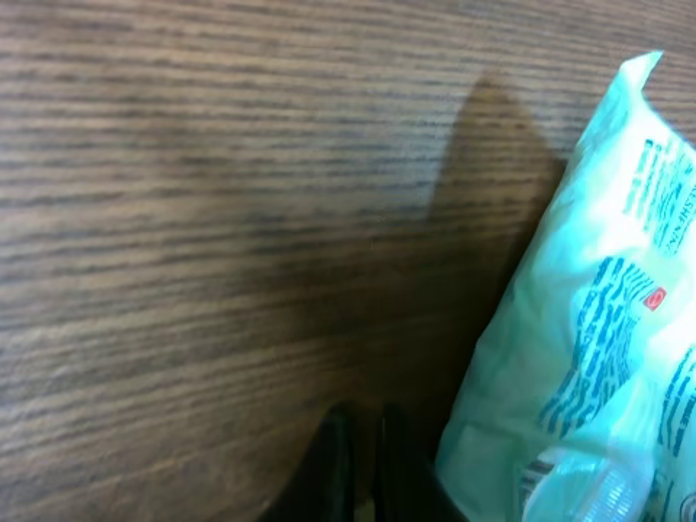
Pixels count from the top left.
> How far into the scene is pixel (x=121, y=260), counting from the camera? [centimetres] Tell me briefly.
Looking through the camera, pixel (x=121, y=260) is about 8.0 cm away.
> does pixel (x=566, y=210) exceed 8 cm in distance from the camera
yes
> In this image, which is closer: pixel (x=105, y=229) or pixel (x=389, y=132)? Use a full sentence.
From the camera's viewpoint, the closer of pixel (x=105, y=229) and pixel (x=389, y=132) is pixel (x=105, y=229).
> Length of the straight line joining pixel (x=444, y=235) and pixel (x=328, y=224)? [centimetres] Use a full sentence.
Pixel (x=328, y=224) lies at a distance from pixel (x=444, y=235) of about 3.0 cm.
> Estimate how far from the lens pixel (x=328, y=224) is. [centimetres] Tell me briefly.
The scene depth at pixel (x=328, y=224) is 9.7 cm.
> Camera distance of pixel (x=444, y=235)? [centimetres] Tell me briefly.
The camera is separated from pixel (x=444, y=235) by 11.1 cm.
